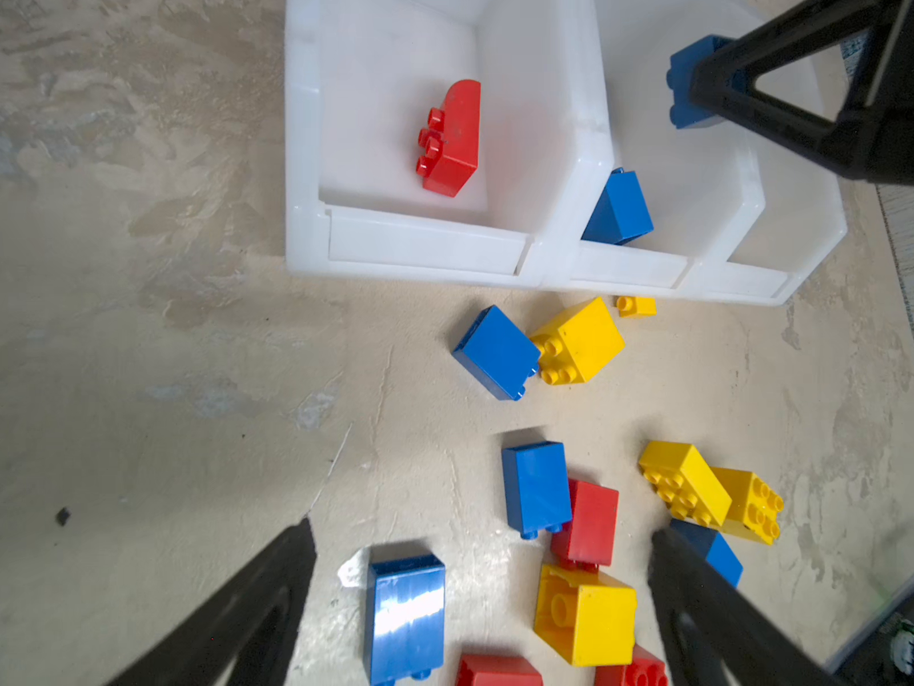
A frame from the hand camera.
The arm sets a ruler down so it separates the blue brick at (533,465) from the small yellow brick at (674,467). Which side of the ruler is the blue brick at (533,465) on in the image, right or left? Left
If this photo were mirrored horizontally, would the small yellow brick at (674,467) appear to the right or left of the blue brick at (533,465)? Left
